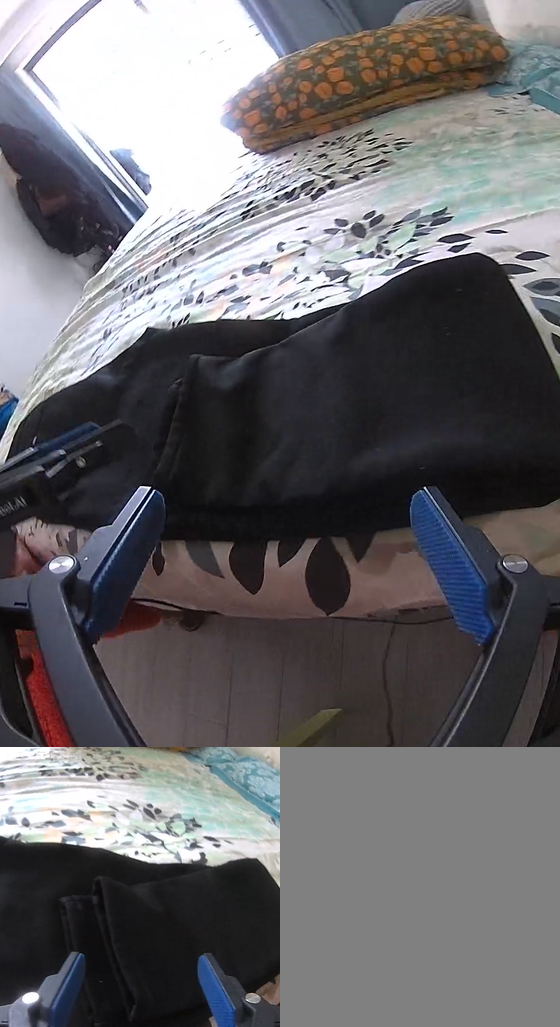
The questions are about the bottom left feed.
How far into the scene is the bed seen at (107, 812), counting from the camera? Use a full sentence.
From where the picture was taken, the bed seen at (107, 812) is about 376 millimetres away.
Seen from the camera, which is farther off, pixel (244, 902) or pixel (189, 866)? Use a full sentence.
Of pixel (244, 902) and pixel (189, 866), the camera is farther from pixel (189, 866).
Which is nearer to us in this shot, pixel (132, 851) or pixel (245, 760)? Use a full sentence.
Looking at pixel (132, 851) and pixel (245, 760), the camera sits closer to pixel (132, 851).
Estimate how far from the lens pixel (253, 958) is. Use a full sentence.
Pixel (253, 958) has a depth from the camera of 182 millimetres.
Would pixel (112, 761) be more than 1100 millimetres from the camera in this shot? Return a boolean.
False
Judging from the image, how far is the bed seen at (107, 812) from pixel (245, 760)? Use a full sentence.
distance from the bed seen at (107, 812) to pixel (245, 760) is roughly 1019 millimetres
How far is pixel (131, 896) from where the picture was taken? Use a full sentence.
From the lens, pixel (131, 896) is about 185 millimetres away.
